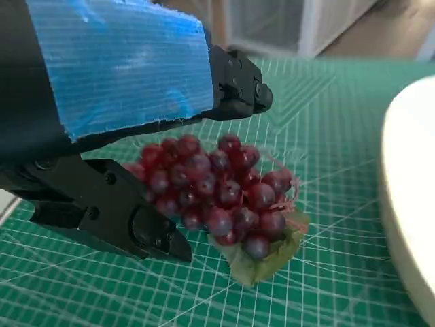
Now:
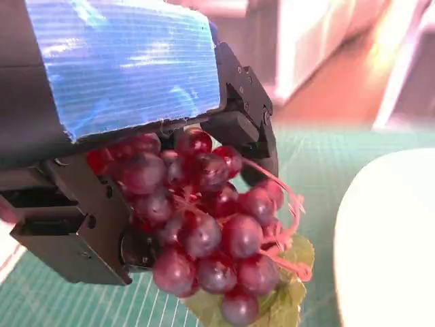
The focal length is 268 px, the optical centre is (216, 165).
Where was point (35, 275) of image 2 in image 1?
hidden
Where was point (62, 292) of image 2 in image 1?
hidden
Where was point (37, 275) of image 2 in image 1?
hidden
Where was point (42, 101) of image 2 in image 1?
on the gripper
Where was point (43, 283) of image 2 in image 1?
hidden
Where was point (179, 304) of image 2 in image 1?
hidden
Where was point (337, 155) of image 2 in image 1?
[372, 87]
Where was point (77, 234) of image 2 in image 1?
on the gripper
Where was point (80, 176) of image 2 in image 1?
on the gripper
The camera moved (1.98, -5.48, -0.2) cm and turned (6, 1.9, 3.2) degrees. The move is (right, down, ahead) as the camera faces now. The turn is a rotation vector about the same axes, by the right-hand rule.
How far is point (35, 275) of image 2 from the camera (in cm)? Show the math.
In image 1: hidden, so can't triangulate
Depth by eye ≈ 24.7 cm
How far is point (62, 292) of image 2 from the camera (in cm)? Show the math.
In image 1: hidden, so can't triangulate
Depth by eye ≈ 23.1 cm
